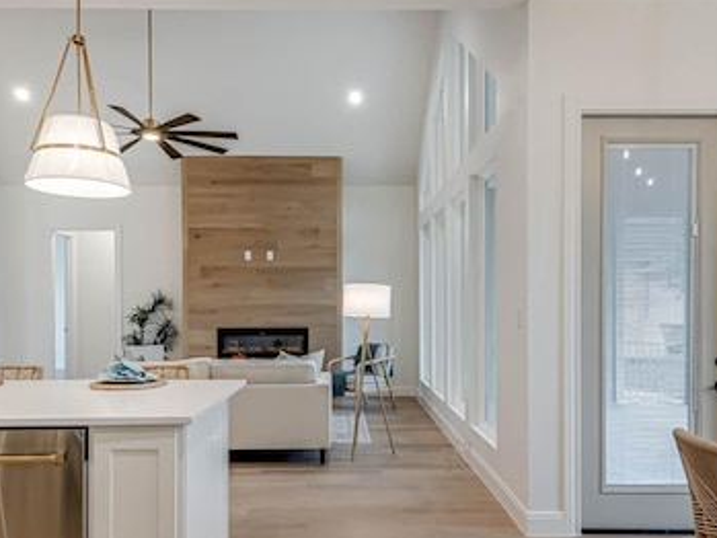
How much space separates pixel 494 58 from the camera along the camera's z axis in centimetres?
419

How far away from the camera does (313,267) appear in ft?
27.3

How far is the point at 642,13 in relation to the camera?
3.49 m

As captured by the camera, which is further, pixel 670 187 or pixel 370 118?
pixel 370 118

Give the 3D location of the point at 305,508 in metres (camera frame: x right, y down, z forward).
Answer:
(-0.34, 1.54, 3.84)

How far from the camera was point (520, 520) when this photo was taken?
3.45 metres

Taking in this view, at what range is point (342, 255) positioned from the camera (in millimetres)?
8473

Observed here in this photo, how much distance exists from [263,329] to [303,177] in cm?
214

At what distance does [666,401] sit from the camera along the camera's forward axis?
3.48m

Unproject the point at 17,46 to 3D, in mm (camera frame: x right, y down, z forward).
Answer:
(-3859, -2505, 7037)

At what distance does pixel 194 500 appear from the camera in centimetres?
238

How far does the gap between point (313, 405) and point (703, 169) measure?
3185 mm

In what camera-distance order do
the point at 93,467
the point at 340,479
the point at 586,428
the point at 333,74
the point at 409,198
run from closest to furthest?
the point at 93,467
the point at 586,428
the point at 340,479
the point at 333,74
the point at 409,198

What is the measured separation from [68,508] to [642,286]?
10.1 ft

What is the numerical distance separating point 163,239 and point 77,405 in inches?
265

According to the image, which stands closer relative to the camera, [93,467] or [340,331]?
[93,467]

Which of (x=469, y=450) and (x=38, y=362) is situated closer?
(x=469, y=450)

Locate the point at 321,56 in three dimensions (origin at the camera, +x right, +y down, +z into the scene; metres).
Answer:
(-0.44, -2.51, 7.42)

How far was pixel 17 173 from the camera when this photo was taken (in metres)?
8.45

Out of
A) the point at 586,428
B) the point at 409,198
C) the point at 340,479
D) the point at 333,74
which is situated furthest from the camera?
the point at 409,198

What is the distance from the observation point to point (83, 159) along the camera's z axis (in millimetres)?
2590

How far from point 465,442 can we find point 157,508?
3.37m

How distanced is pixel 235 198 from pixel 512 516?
5.96m
